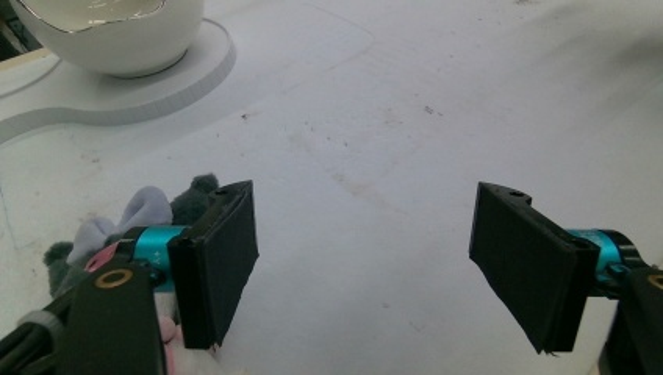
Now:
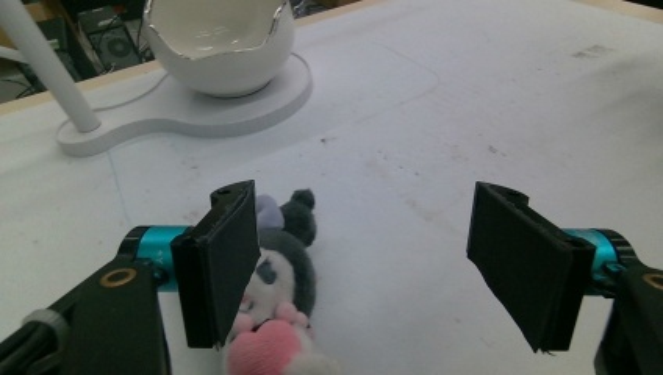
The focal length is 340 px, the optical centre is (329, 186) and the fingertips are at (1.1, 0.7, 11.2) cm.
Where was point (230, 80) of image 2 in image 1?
[133, 55]
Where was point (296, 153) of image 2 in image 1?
[213, 134]
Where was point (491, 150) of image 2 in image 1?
[428, 111]
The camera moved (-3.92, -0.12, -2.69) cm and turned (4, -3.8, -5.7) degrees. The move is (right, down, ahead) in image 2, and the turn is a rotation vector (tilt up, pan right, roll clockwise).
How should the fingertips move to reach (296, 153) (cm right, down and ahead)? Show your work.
Match in image 1: (213, 134)
Lens distortion: small
Corrected for the turn = (213, 134) rotated by (-4, 3.8, 5.7) degrees = (243, 149)
Disparity in x = 243 - 296 = -53 px
Pixels from centre = 243 - 329 = -86 px
Depth = (focal length * move right - pixels from centre * move ahead) / disparity = (340 * (-3.92) - (-86) * (-2.69)) / (-53) = (-1332.8 - 231.34) / (-53) = -1564.14 / (-53) = 29.5 cm
Right of the camera = (x - centre x) * depth / focal length = (296 - 329) * 29.5 / 340 = -2.9 cm
Down from the camera = (y - centre y) * depth / focal length = (153 - 186) * 29.5 / 340 = -2.9 cm
From the fingertips = (right, down, depth) - fingertips = (-2.9, -2.9, 29.5) - (1.1, 0.7, 11.2) = (-4.0, -3.6, 18.3) cm
If I closed now, would that point be between the fingertips? no
